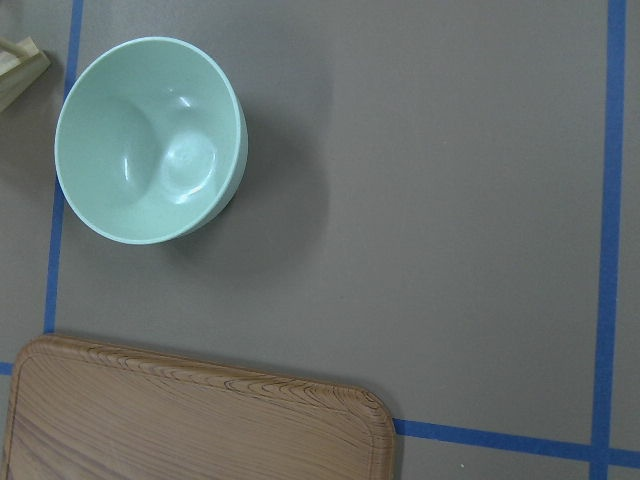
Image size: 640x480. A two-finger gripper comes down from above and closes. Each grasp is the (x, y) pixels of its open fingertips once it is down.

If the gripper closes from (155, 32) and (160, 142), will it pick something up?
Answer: Yes

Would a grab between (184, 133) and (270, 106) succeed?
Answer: Yes

